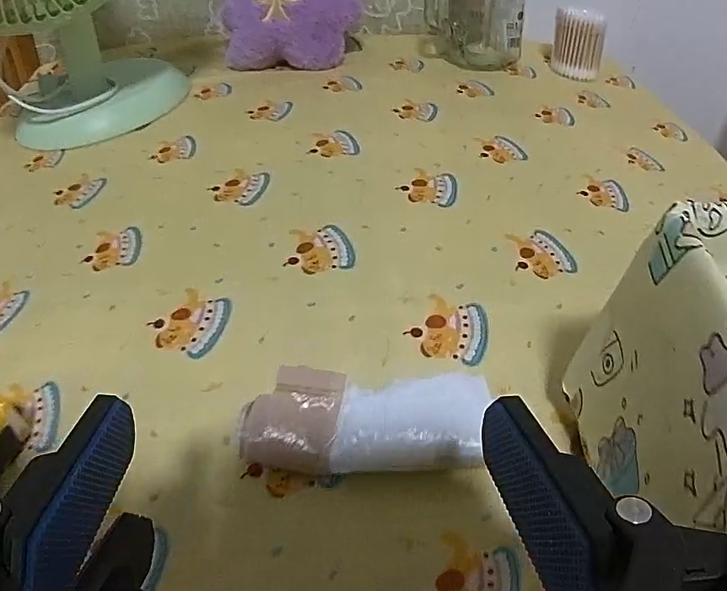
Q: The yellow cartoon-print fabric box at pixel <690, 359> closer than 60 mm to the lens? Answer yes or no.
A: no
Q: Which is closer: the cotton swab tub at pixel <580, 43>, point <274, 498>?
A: Point <274, 498>, by the look of it.
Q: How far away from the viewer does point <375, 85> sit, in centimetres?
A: Estimated at 43.6 cm.
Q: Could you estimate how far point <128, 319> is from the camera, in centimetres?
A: Maybe 23.2 cm.
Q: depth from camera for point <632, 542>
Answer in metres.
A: 0.069 m, roughly.
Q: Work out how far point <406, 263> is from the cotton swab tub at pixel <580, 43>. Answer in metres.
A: ~0.368 m
